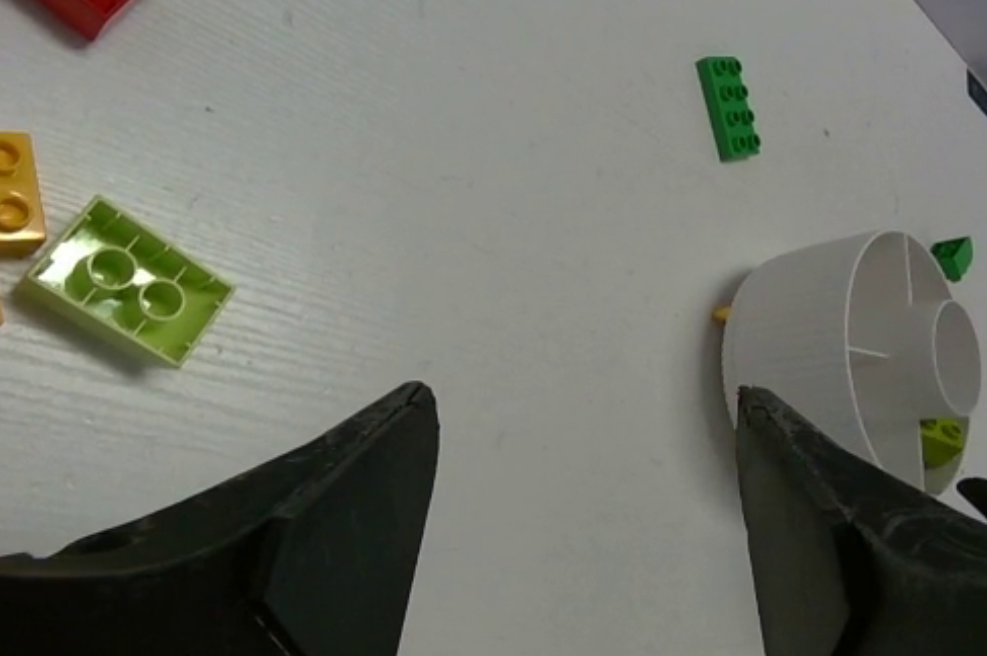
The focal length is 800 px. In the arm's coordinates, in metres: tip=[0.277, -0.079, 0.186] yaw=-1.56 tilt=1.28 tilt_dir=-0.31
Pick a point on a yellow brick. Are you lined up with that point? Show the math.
Yellow brick: at (13, 227)
Going straight down, the gripper lands at: (223, 455)
Gap right in the picture ≈ -0.071 m
Gap up in the picture ≈ 0.056 m
Picture right, in the arm's axes = (cos(yaw), sin(yaw)) = (cos(-1.56), sin(-1.56)) = (0.011, -1.000)
Picture up, in the arm's axes = (-sin(yaw), cos(yaw)) = (1.000, 0.011)
Move = gap right · picture right + gap up · picture up = -0.071 · (0.011, -1.000) + 0.056 · (1.000, 0.011) = (0.055, 0.072) m
New position = tip + move = (0.277, -0.079) + (0.055, 0.072) = (0.332, -0.007) m
Distance to move = √(0.055² + 0.072²) = 0.091 m
Lined up (within 0.02 m)? 0.091 ≥ 0.02, so no
